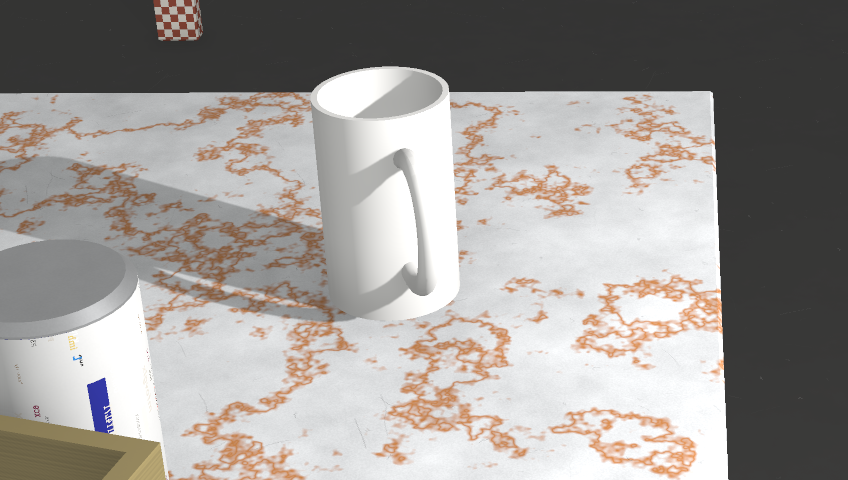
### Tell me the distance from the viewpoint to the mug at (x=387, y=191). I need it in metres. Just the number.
0.812

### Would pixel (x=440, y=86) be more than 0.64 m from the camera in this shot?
yes

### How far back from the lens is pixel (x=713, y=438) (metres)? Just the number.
0.740

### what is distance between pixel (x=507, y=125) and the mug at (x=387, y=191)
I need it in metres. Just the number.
0.244

